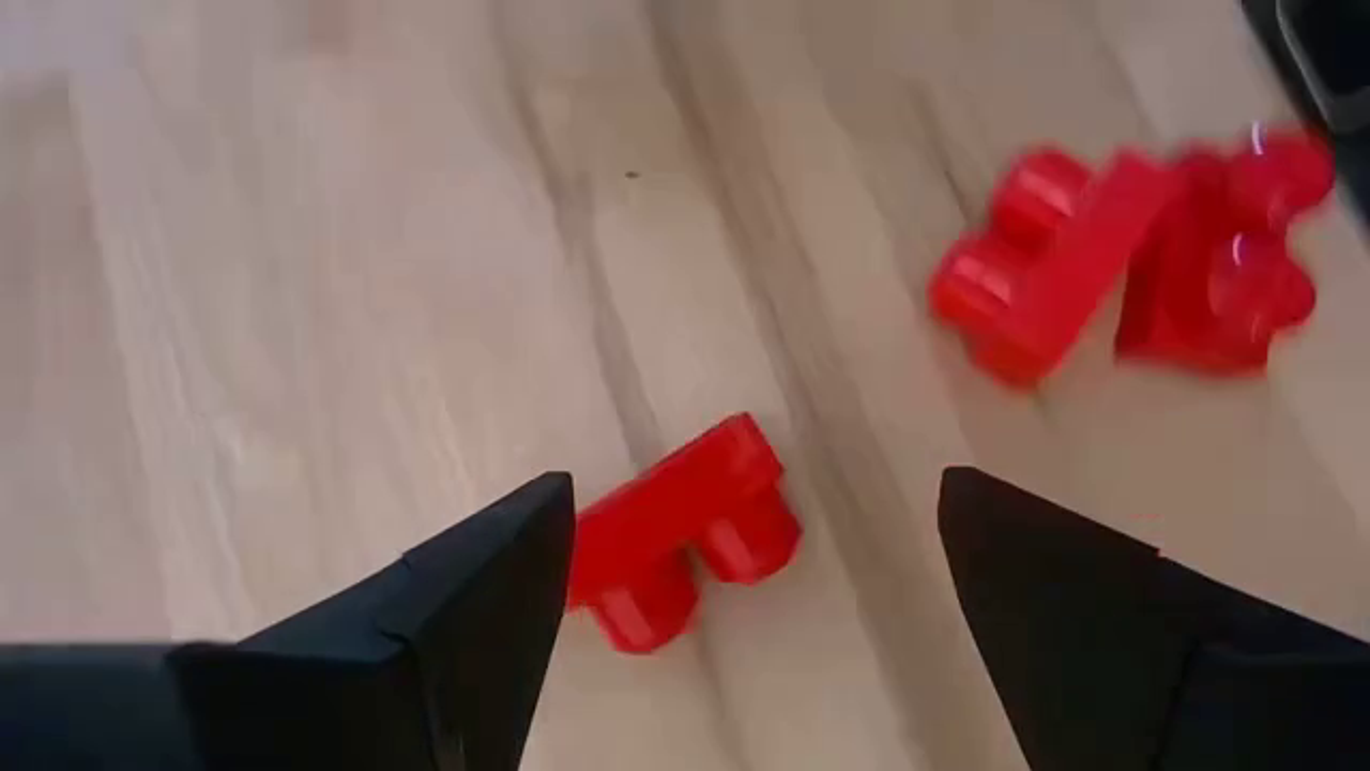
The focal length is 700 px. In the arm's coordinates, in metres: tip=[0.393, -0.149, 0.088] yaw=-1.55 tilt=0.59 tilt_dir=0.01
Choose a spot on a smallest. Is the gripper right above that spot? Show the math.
Smallest: pixel (686, 532)
Spot straight below the gripper: (730, 533)
Gap right in the image ≈ -0.011 m
Gap up in the image ≈ 0.000 m
Image right, in the arm's axes = (cos(yaw), sin(yaw)) = (cos(-1.55), sin(-1.55)) = (0.021, -1.000)
Image up, in the arm's axes = (-sin(yaw), cos(yaw)) = (1.000, 0.021)
Move = gap right * image right + gap up * image up = -0.011 * (0.021, -1.000) + 0.000 * (1.000, 0.021) = (0.000, 0.011) m
New position = tip + move = (0.393, -0.149) + (0.000, 0.011) = (0.393, -0.138) m
Distance to move = sqrt(0.000^2 + 0.011^2) = 0.011 m
Lined up (within 0.02 m)? 0.011 < 0.02, so yes
